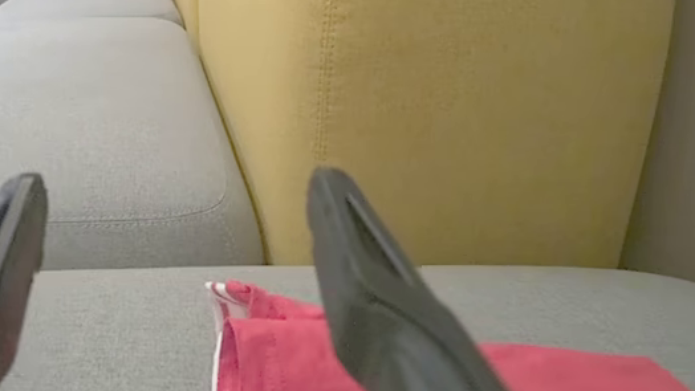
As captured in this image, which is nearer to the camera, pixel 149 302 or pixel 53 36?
pixel 149 302

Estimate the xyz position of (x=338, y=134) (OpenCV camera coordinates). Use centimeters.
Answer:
(-0.8, -5.0, 55.2)

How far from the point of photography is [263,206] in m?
0.669

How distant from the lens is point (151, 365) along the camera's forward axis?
32.3cm

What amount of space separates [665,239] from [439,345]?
0.619 m

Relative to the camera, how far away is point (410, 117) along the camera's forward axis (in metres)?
0.546

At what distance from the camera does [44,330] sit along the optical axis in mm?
341

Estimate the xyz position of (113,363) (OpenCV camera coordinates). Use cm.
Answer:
(-11.6, 8.6, 32.0)

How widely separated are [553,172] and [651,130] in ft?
0.371

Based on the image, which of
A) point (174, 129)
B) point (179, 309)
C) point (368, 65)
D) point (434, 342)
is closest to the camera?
point (434, 342)

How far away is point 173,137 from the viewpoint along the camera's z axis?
0.727 m

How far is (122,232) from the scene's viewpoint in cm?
57.4

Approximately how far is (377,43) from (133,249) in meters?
0.277

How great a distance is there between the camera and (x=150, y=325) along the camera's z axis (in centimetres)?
35.6

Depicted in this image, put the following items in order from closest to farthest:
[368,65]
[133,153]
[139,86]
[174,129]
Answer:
[368,65], [133,153], [174,129], [139,86]

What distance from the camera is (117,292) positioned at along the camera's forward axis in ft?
1.292

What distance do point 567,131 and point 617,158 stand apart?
5.7 cm

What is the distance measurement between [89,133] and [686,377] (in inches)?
22.03

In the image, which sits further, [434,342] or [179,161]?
[179,161]

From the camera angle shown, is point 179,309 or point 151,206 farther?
point 151,206

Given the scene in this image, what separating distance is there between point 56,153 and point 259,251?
23.2cm

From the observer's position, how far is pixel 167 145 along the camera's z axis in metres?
0.701

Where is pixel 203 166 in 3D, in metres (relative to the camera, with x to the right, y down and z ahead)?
(-0.150, -0.030, 0.686)
